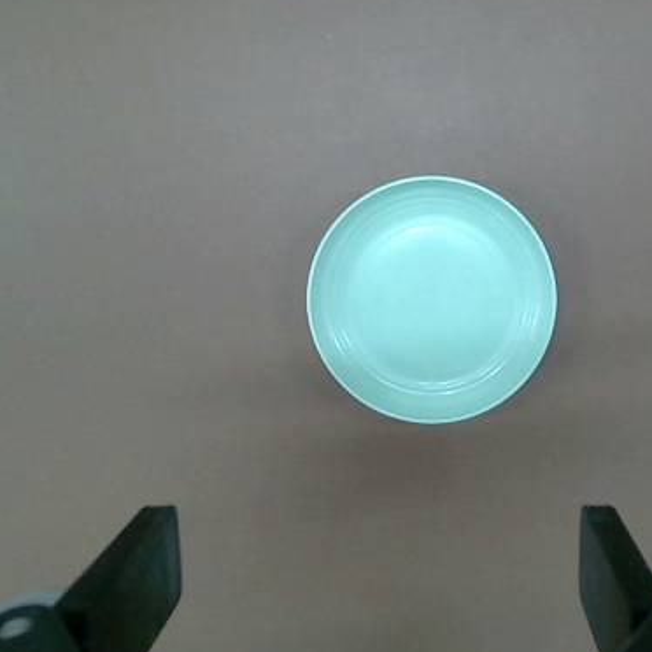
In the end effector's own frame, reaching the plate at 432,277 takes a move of 2 centimeters to the right, 2 centimeters up and 40 centimeters forward.
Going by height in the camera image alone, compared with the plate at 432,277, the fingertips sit lower.
